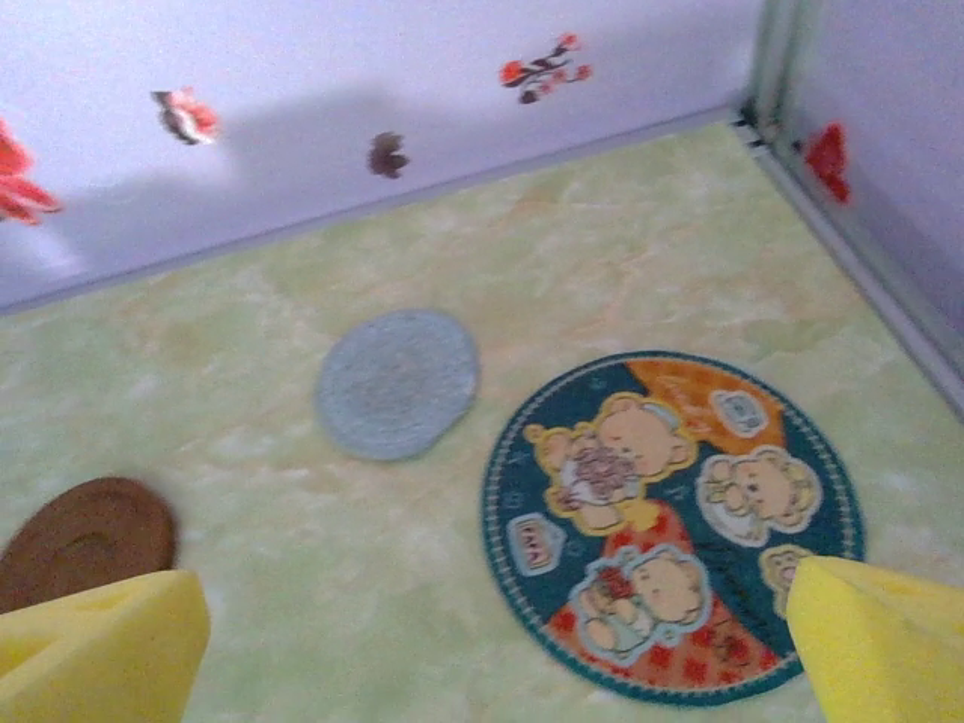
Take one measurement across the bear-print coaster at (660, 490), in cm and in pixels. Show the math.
Real size ≈ 18.0 cm
Opposite edges: (583, 676), (748, 374)
Size in the image = sqrt((748 - 583)^2 + (676 - 374)^2) = 344 px
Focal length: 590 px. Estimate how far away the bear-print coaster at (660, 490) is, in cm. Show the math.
Depth = focal length * real size / size in the image = 590 * 18.0 / 344 = 30.9 cm
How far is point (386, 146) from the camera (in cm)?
46.7
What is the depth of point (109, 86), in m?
0.39
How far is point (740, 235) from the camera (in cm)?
38.8
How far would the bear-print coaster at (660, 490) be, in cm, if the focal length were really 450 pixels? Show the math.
Depth = focal length * real size / size in the image = 450 * 18.0 / 344 = 23.5 cm
